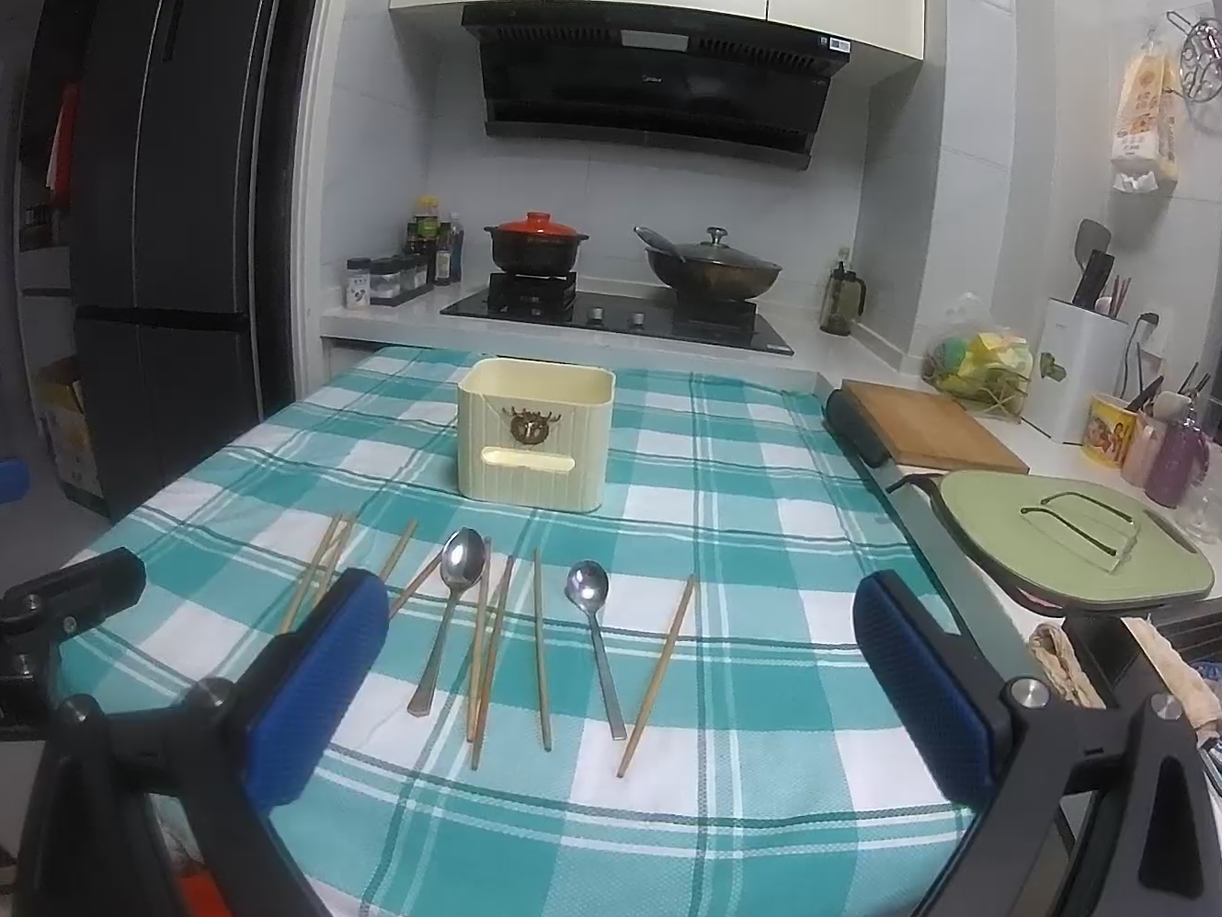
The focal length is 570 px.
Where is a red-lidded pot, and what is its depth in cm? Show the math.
Location: (538, 243)
Edge pixels: (492, 243), (579, 243)
Apparent span = 579 - 492 = 87 px
True span ≈ 20.3 cm
Depth = focal length * true span / apparent span = 570 * 20.3 / 87 = 133.0 cm
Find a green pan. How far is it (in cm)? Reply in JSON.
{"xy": [1065, 546], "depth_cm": 43.1}
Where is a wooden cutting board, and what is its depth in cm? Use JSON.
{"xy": [927, 429], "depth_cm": 71.5}
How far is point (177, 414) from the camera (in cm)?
111.6
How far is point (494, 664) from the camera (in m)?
0.373
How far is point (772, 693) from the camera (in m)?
0.368
